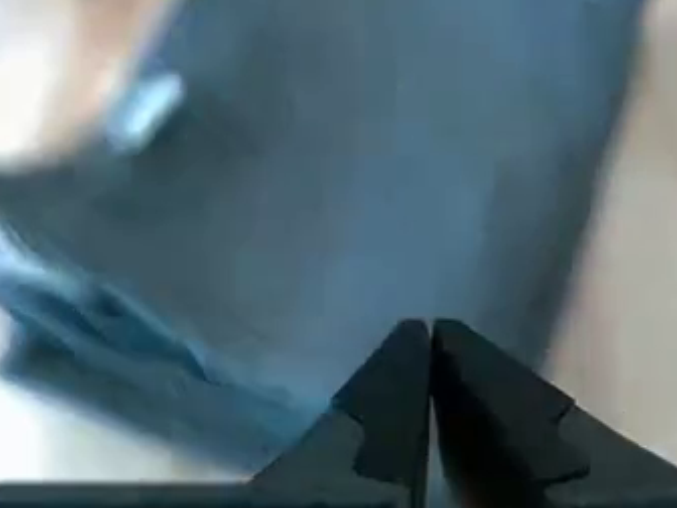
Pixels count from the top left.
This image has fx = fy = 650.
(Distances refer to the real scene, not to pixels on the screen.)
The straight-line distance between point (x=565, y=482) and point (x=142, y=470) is 198 mm.
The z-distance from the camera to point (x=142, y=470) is 227 mm.
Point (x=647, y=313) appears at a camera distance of 211 mm.
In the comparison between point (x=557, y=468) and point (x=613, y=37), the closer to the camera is point (x=557, y=468).
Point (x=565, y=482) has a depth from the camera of 57 mm.
